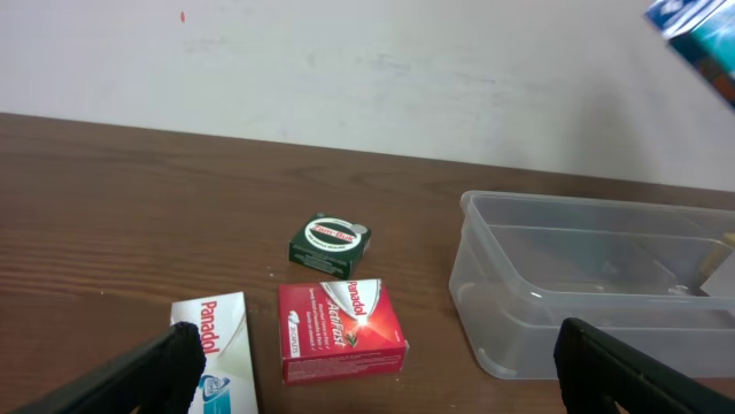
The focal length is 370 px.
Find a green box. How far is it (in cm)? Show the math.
Location: (330, 243)
Endpoints: (297, 232), (361, 255)
Span in the image = √((361 − 297)² + (255 − 232)²) = 68 px
True span ≈ 6.8 cm
Distance from the camera = focal length × true span ÷ span in the image = 370 × 6.8 ÷ 68 = 37.0 cm
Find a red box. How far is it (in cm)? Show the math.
Location: (342, 340)
Endpoints: (282, 335), (397, 324)
Span in the image = √((397 − 282)² + (335 − 324)²) = 116 px
True span ≈ 8.4 cm
Distance from the camera = focal length × true span ÷ span in the image = 370 × 8.4 ÷ 116 = 26.8 cm
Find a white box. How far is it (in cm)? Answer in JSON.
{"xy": [215, 312], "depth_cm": 26.7}
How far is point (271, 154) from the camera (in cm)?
56.6
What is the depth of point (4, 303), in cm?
28.1
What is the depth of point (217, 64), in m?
0.538
